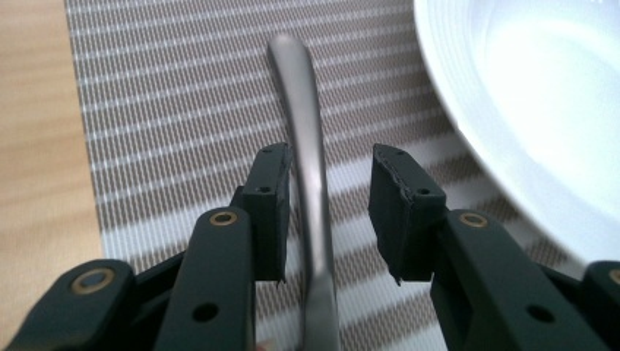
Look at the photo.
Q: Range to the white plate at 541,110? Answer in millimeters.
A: 153 millimeters
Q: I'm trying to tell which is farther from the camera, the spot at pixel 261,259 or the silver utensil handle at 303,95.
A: the silver utensil handle at 303,95
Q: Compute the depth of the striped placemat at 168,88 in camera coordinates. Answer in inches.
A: 5.2 inches
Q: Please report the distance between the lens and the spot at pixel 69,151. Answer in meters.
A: 0.116 meters
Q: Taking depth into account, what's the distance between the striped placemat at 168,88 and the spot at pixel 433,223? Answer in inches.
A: 4.5 inches
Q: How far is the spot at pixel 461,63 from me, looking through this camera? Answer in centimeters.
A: 11.9 centimeters
